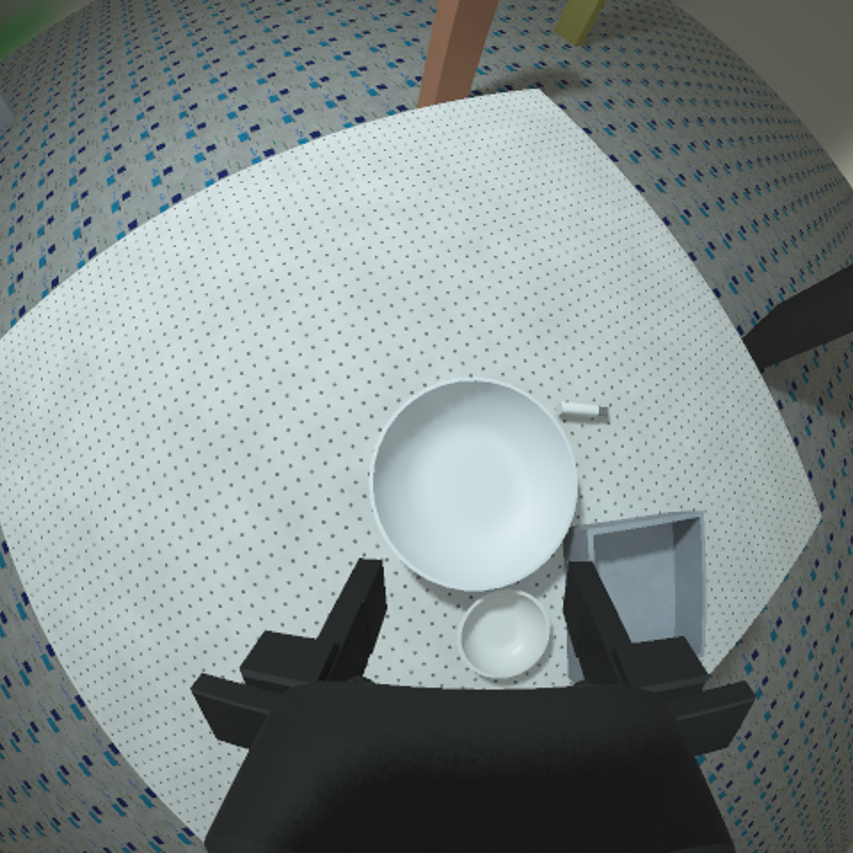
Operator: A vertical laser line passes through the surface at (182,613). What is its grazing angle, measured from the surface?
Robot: ~90°.
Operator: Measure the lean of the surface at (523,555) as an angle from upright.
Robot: ~40°.
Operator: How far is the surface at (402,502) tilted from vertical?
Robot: ~53°.
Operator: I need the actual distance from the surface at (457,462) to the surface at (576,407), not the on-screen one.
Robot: ~120 mm.
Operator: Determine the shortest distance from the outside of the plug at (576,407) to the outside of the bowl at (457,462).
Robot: ~33 mm.
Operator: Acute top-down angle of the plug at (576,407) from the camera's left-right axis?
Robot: ~2°.
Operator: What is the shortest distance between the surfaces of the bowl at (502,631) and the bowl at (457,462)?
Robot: ~12 mm.
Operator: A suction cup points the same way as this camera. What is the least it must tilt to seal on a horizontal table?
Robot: ~13°.
